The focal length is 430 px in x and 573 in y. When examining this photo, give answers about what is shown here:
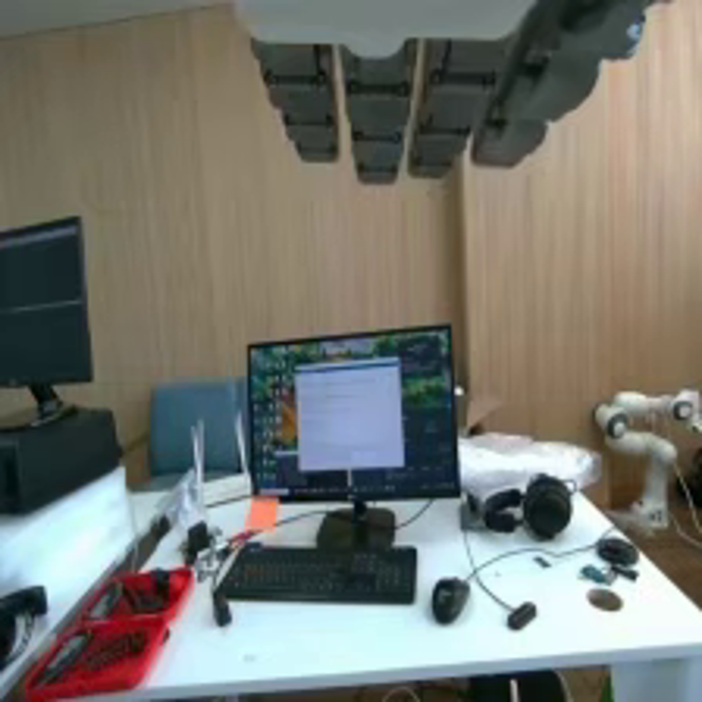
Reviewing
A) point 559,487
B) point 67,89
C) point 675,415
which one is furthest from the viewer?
point 67,89

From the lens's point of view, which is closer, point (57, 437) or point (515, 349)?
point (57, 437)

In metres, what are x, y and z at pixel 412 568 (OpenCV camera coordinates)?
(0.126, 0.368, 0.954)

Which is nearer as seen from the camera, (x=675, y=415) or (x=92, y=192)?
(x=675, y=415)

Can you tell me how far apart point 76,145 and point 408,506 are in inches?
108.34

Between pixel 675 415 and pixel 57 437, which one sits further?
pixel 675 415

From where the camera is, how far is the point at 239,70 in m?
2.63

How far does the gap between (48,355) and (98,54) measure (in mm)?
2218

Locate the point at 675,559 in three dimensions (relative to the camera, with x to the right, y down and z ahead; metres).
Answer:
(1.703, 0.843, 2.268)

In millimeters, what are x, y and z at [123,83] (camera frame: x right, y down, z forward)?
(-1451, -1257, 2664)

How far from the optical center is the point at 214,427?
2532mm

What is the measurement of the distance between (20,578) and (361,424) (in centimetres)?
82.6

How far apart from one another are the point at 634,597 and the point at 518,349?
1.79 metres

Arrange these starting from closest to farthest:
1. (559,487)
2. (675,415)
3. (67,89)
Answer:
1. (559,487)
2. (675,415)
3. (67,89)

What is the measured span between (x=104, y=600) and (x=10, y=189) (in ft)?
8.85

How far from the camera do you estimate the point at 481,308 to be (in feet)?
8.24

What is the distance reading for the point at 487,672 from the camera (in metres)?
0.73

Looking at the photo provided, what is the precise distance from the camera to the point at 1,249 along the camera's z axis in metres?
1.18

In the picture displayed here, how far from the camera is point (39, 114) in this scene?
8.829 feet

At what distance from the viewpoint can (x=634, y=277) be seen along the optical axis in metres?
2.57

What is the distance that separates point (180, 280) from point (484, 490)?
7.338ft

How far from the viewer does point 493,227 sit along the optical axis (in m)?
2.49

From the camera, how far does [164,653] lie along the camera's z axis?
0.82 m
